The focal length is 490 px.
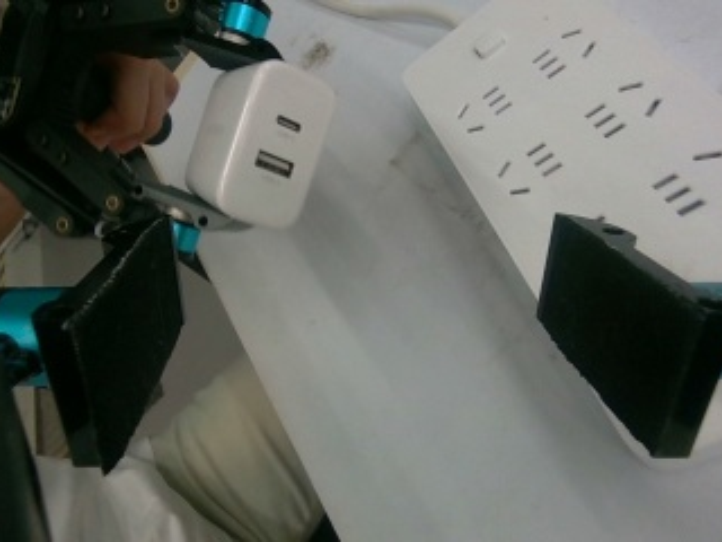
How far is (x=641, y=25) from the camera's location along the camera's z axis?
23.3cm

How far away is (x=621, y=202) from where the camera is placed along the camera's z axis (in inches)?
6.77

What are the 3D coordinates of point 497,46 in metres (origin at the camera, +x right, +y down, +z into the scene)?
(0.062, -0.103, 0.231)

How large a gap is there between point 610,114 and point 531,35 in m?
0.061

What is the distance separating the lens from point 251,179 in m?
0.155

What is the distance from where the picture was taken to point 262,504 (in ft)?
1.310

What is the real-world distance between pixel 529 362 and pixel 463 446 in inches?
1.68

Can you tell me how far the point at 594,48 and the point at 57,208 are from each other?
0.215 metres

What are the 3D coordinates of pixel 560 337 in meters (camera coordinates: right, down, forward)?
(0.044, 0.015, 0.112)

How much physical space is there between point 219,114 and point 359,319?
0.129 m

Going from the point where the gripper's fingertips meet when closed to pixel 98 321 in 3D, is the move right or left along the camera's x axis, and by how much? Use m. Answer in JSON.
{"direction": "left", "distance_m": 0.042}

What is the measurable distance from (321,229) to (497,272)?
11.4cm

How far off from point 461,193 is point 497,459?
12.5 centimetres

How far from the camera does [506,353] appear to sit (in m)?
0.206

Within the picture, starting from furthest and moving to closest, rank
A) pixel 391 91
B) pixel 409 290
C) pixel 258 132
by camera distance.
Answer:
pixel 391 91 > pixel 409 290 > pixel 258 132

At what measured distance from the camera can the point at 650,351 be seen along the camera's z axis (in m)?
0.084

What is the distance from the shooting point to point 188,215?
16.6 cm

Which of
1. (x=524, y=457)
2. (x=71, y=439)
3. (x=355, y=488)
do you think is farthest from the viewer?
(x=355, y=488)

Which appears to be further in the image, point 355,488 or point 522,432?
point 355,488

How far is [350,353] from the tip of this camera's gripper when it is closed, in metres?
0.140

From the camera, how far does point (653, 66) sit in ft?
0.611

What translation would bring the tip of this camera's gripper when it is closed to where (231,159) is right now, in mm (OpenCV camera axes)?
(-41, -44, 39)

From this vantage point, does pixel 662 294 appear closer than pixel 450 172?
Yes

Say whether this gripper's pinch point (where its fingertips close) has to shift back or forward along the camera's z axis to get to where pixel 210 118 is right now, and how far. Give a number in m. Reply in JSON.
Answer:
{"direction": "forward", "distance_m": 0.054}

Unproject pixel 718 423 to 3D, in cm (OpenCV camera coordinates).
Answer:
(9.7, 4.1, 14.1)

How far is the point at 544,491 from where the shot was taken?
0.590 ft
